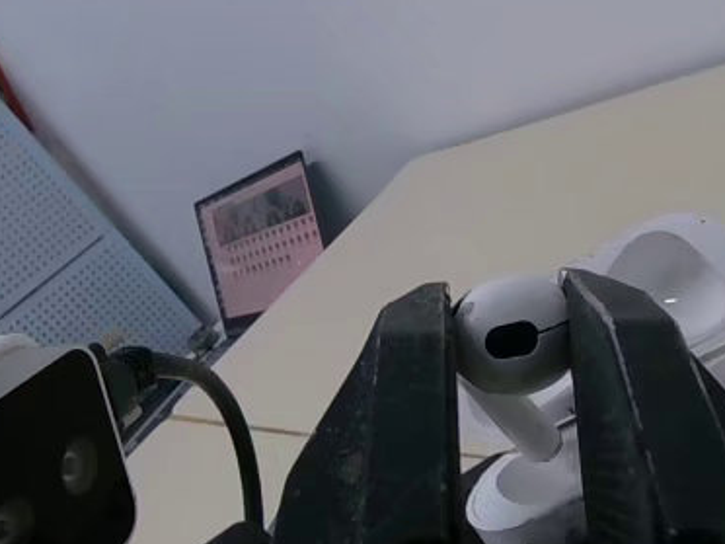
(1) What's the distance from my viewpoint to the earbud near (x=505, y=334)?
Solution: 9.7 centimeters.
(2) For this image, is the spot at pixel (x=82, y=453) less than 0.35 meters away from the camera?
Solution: Yes.
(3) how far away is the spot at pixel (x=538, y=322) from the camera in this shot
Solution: 9.6 centimeters.
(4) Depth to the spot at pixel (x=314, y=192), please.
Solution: 100.2 centimeters.
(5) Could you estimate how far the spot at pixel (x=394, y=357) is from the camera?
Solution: 7.9 centimeters.
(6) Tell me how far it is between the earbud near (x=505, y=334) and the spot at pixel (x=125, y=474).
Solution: 9.8 centimeters.
